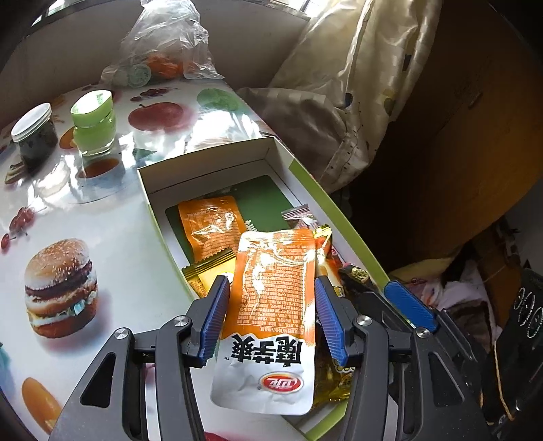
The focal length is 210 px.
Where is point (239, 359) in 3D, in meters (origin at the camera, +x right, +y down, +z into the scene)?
(-0.017, 0.074, 0.100)

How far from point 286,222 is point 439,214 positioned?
2.495 ft

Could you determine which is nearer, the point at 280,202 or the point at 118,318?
the point at 118,318

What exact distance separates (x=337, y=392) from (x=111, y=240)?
219 millimetres

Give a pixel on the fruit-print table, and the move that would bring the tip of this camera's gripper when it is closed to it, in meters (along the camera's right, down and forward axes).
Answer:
(112,237), offset (-0.133, -0.026, 0.010)

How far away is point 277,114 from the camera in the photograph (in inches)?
19.20

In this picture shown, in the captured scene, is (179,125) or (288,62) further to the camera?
(288,62)

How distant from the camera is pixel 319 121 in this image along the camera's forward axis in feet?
1.62

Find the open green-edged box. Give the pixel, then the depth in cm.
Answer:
(305,183), 20.9 cm

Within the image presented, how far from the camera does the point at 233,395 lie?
0.09 m

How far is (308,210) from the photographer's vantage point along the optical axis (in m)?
0.22

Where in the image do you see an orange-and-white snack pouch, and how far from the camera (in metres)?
[272,305], 0.118 metres

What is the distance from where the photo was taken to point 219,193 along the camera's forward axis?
195mm

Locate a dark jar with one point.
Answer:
[34, 136]

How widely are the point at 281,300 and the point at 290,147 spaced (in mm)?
478

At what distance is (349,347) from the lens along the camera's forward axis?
65mm

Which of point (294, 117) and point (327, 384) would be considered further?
point (294, 117)

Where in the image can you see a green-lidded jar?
[93,126]

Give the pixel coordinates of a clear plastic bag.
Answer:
[163,44]

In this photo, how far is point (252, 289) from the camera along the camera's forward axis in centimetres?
12.5

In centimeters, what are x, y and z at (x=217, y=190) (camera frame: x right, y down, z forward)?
(-5.1, -3.7, 19.6)

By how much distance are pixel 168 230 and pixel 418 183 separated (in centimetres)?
83.6

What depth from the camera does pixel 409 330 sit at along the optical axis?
0.10 meters
